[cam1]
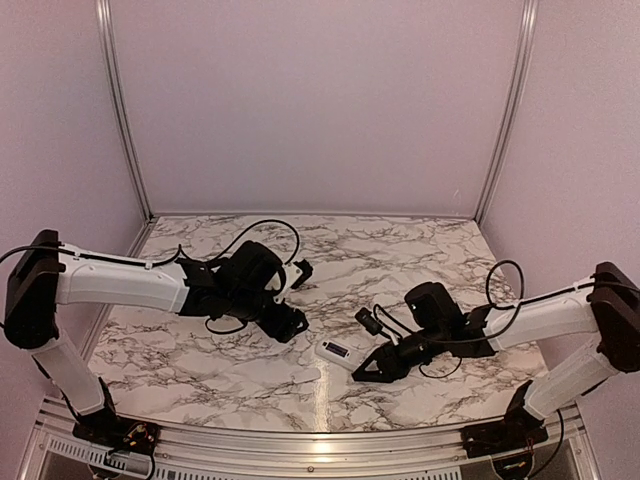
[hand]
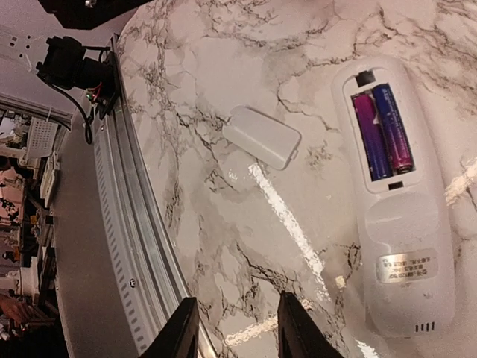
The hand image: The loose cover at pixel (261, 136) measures 3 cm across.
